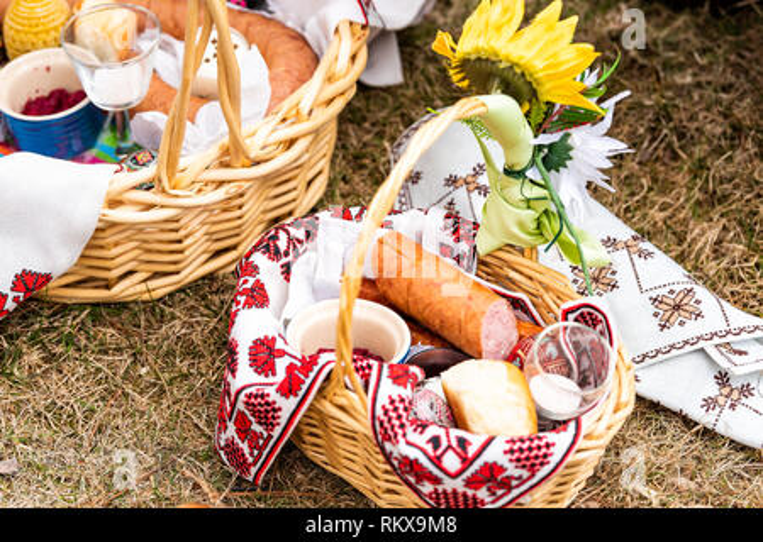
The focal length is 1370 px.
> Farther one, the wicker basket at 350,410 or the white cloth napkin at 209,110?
the white cloth napkin
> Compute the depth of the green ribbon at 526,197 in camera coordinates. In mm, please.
roughly 1171mm
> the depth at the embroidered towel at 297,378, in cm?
roughly 112.7cm
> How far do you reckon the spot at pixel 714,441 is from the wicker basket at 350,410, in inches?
roughly 15.5in
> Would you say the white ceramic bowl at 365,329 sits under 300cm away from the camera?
yes
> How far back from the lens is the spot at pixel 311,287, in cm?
roughly 127.8cm
